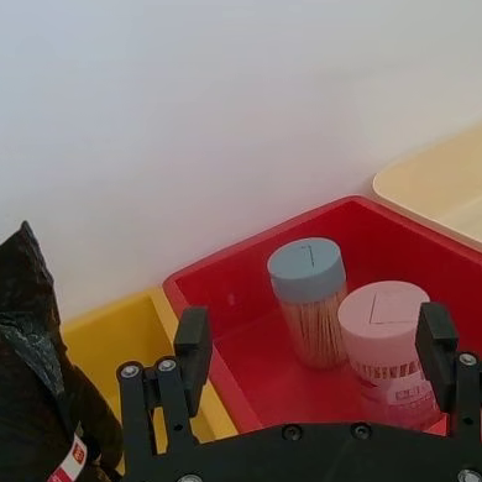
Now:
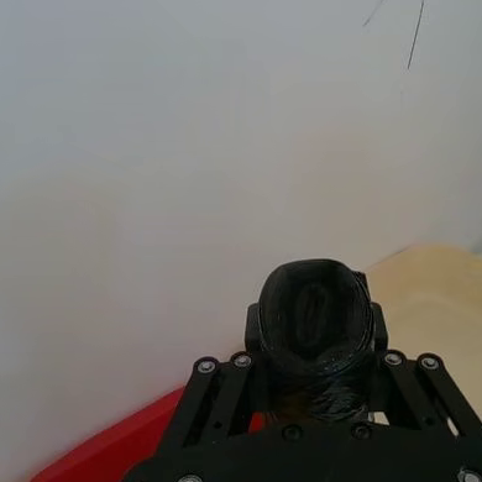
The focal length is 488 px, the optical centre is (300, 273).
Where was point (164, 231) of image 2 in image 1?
[269, 31]
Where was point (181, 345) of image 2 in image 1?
[302, 168]
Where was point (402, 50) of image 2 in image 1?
out of view
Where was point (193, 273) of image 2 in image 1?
[305, 85]
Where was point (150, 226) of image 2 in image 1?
[253, 23]
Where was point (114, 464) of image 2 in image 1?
[243, 276]
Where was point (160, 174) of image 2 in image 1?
out of view
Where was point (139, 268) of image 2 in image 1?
[248, 71]
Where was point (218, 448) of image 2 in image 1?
on the gripper
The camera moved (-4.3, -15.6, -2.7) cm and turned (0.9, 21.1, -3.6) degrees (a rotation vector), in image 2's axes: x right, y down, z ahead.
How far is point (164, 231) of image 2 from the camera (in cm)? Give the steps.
In image 1: (269, 31)
Lens distortion: small
Corrected for the turn = (269, 31) rotated by (-0.9, -21.1, 3.6) degrees = (94, 11)
Shift in y = 11 - 231 = -220 px
Pixels from centre = 11 - 273 = -262 px
Depth = (focal length * move down - pixels from centre * move ahead) / shift = (488 * (-15.6) - (-262) * (-2.7)) / (-220) = (-7612.8 - 707.4) / (-220) = -8320.2 / (-220) = 37.8 cm
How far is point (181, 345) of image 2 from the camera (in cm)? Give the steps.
In image 1: (302, 168)
Lens distortion: small
Corrected for the turn = (302, 168) rotated by (-0.9, -21.1, 3.6) degrees = (122, 164)
Shift in y = 164 - 345 = -181 px
Pixels from centre = 164 - 273 = -109 px
Depth = (focal length * move down - pixels from centre * move ahead) / shift = (488 * (-15.6) - (-109) * (-2.7)) / (-181) = (-7612.8 - 294.3) / (-181) = -7907.1 / (-181) = 43.7 cm
